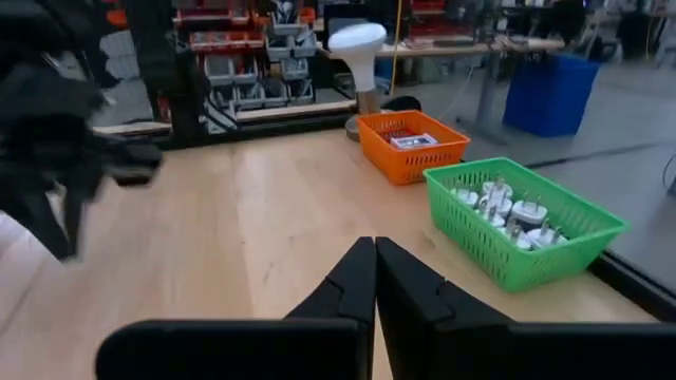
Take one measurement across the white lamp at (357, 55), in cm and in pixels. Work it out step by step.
Physical span ~ 12.4 cm
Edge pixels: (357, 24), (357, 102)
Span in pixels = 102 - 24 = 78 px
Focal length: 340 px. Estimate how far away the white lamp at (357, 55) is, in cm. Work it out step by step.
Depth = focal length * physical span / span in pixels = 340 * 12.4 / 78 = 54.1 cm
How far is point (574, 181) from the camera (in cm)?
225.3
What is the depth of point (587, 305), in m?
0.28
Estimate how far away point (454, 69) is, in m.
4.81
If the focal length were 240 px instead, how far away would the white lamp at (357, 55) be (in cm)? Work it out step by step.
Depth = focal length * physical span / span in pixels = 240 * 12.4 / 78 = 38.2 cm
